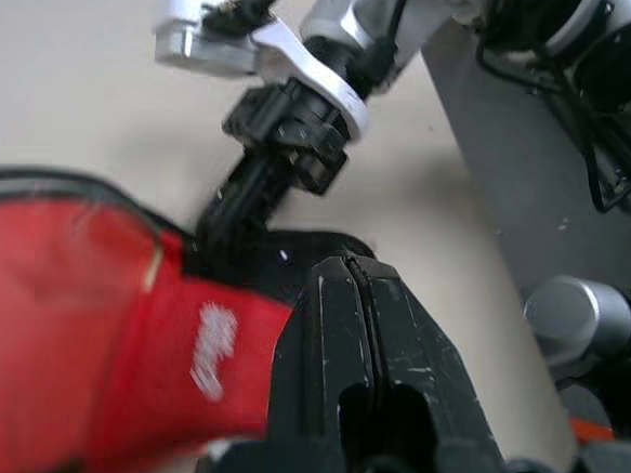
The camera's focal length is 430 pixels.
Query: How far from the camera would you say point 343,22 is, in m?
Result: Maybe 0.209 m.
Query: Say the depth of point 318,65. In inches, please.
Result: Depth: 7.5 in.
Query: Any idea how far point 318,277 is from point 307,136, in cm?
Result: Looks like 13.0 cm.
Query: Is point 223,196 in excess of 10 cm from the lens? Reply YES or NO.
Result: YES
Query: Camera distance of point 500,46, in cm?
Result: 25.1 cm.
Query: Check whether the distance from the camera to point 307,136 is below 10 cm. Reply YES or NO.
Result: NO
